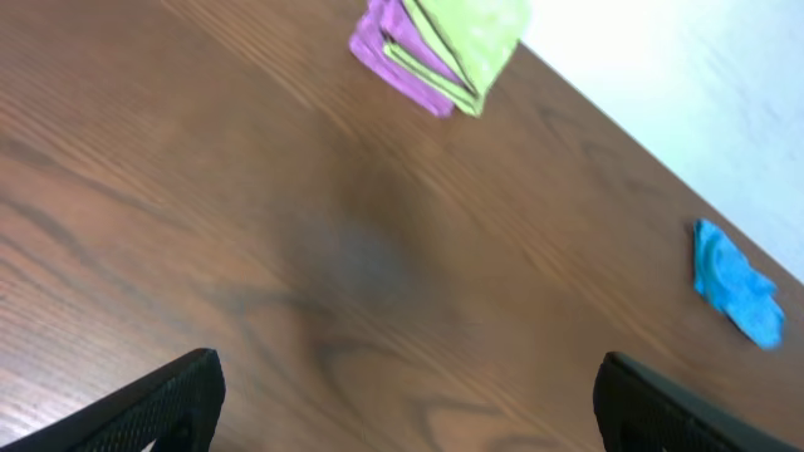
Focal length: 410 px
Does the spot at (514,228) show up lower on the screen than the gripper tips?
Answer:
no
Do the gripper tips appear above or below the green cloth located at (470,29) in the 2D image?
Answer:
below
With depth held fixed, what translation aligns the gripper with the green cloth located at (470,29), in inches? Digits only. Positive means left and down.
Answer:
(-2.8, -2.8)
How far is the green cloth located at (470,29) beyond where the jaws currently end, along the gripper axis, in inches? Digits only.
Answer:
16.7
